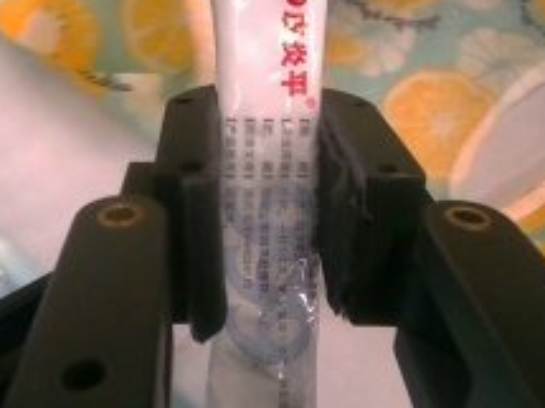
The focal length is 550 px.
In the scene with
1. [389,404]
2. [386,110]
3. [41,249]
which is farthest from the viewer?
[386,110]

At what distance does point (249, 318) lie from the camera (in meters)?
0.101

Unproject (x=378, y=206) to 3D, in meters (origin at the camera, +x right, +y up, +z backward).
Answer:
(0.015, 0.000, -0.080)

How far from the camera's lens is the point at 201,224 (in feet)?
0.263

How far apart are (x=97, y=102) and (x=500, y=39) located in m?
0.183

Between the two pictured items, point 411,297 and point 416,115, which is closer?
point 411,297

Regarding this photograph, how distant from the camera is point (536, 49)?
0.863 feet

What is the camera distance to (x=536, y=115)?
0.257m

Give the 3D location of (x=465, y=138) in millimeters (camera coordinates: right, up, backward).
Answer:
(82, 29, -243)

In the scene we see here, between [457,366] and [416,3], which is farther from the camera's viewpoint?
[416,3]

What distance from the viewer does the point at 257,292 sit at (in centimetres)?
10.0

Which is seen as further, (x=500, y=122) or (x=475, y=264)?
(x=500, y=122)

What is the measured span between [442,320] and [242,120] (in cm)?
4.1

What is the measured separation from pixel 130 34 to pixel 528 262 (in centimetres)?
14.7

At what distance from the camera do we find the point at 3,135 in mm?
198

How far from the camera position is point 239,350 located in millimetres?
101

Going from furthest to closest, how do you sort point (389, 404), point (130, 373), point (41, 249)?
point (389, 404), point (41, 249), point (130, 373)

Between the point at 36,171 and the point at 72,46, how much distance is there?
0.050m

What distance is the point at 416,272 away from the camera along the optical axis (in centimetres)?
8.2

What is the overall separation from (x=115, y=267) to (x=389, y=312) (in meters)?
0.045

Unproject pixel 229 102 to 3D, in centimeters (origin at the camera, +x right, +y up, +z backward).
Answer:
(-0.7, 1.6, -8.7)

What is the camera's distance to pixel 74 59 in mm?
180
